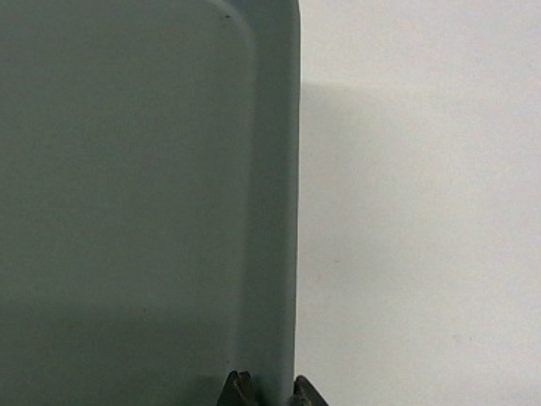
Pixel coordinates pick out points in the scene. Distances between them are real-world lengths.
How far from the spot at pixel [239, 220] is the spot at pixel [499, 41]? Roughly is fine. Roughly 18 cm.
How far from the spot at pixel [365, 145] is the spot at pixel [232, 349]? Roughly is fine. Roughly 12 cm.
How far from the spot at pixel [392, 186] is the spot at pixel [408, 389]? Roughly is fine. Roughly 7 cm.
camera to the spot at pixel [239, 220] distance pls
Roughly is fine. Roughly 13 cm.
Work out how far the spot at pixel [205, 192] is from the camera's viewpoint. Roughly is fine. Roughly 13 cm.
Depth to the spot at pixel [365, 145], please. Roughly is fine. Roughly 21 cm.
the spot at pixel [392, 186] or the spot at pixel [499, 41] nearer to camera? The spot at pixel [392, 186].
